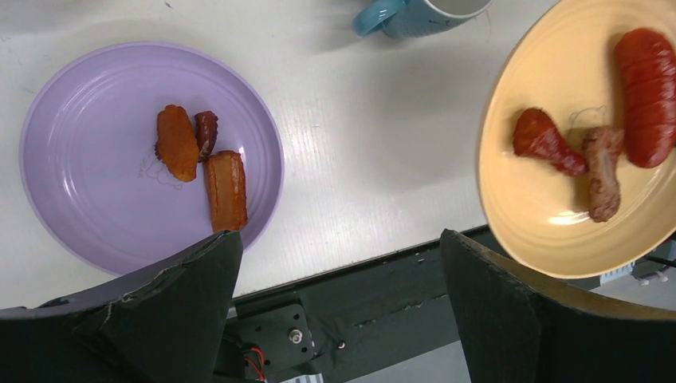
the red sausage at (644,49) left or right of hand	right
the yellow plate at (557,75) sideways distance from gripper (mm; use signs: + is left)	-136
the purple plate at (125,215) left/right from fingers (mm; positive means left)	+189
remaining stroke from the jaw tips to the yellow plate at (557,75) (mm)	116
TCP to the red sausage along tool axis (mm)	125
